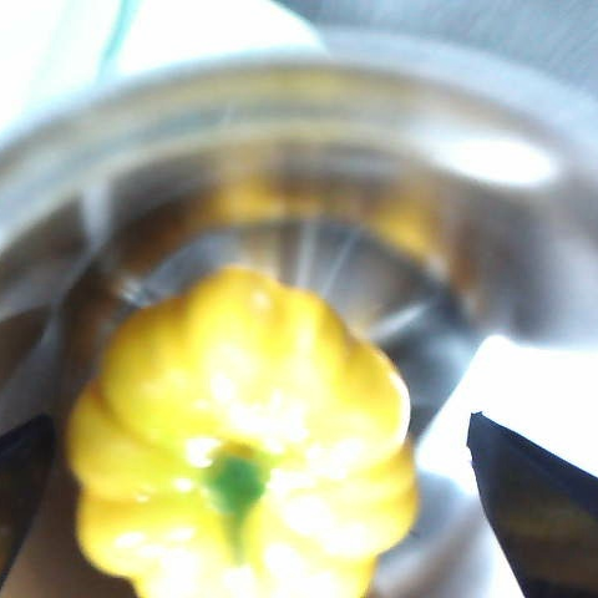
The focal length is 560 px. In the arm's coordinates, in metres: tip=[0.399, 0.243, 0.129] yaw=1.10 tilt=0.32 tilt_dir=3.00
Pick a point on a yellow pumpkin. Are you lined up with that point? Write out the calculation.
Yellow pumpkin: pixel (244, 487)
Spot straight below the gripper: (264, 432)
Error right in the picture ≈ -0.004 m
Error up in the picture ≈ -0.009 m
Picture right, in the arm's axes = (cos(yaw), sin(yaw)) = (cos(1.10), sin(1.10)) = (0.454, 0.891)
Picture up, in the arm's axes = (-sin(yaw), cos(yaw)) = (-0.891, 0.454)
Move = error right × picture right + error up × picture up = -0.004 × (0.454, 0.891) + (-0.009) × (-0.891, 0.454) = (0.006, -0.008) m
Target = tip + move = (0.399, 0.243) + (0.006, -0.008) = (0.405, 0.235) m
Distance to move = √(0.006² + (-0.008)²) = 0.010 m
Lined up (within 0.02 m)? 0.010 < 0.02, so yes
